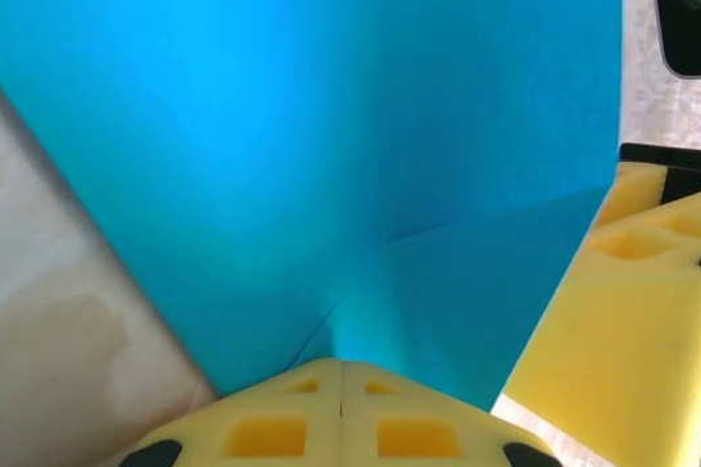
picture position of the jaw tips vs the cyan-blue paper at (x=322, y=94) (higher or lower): lower
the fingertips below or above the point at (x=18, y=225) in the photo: below
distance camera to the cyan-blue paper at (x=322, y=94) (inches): 3
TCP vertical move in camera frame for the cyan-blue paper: up
